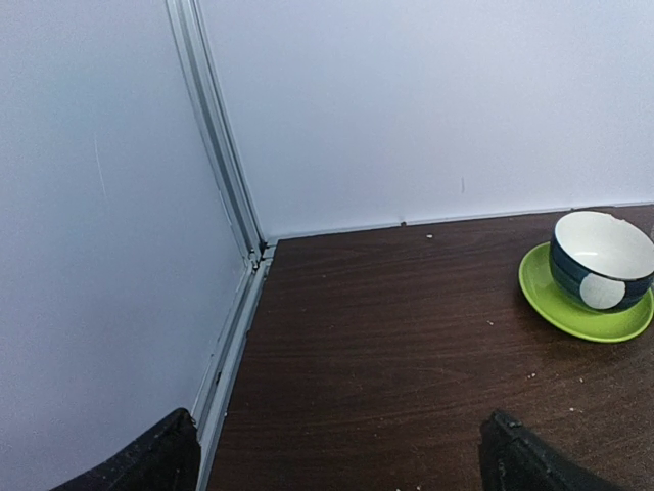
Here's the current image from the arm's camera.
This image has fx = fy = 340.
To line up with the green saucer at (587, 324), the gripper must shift right.
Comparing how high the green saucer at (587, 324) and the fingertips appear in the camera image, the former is higher.
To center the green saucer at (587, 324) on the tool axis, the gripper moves 225 millimetres right and 73 millimetres down.
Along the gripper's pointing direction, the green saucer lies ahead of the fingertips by 142 millimetres.
